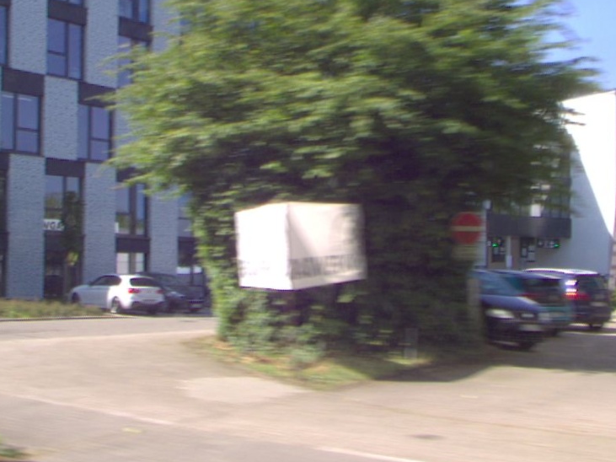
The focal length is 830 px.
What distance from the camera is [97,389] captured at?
10131mm

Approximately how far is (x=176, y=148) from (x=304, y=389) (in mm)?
6340

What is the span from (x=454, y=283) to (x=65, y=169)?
92.0 feet

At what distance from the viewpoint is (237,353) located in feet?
47.9

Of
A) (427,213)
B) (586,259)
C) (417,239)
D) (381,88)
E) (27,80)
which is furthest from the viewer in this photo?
(586,259)

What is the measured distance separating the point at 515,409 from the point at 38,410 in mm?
5292

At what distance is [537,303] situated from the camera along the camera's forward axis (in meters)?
19.8

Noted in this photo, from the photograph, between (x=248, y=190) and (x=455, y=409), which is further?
(x=248, y=190)

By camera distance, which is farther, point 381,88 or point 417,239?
point 417,239

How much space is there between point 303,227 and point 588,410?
4597mm

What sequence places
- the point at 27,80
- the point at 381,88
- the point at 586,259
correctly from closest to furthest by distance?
the point at 381,88
the point at 27,80
the point at 586,259

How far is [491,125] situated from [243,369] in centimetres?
615

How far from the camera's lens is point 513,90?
13.8m

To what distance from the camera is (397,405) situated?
983cm

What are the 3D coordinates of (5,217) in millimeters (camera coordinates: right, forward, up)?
(-13990, 37568, 608)

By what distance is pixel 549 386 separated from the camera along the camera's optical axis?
37.4 ft

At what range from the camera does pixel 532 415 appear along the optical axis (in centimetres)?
915

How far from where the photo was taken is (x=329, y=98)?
1356 centimetres

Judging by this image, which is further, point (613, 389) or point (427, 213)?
point (427, 213)

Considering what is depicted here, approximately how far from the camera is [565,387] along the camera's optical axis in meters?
11.3

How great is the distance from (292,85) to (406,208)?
284cm

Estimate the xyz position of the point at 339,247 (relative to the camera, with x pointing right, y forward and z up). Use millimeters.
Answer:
(487, 13128, -257)

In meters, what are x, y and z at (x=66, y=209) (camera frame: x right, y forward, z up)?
(-10.69, 36.02, 0.91)
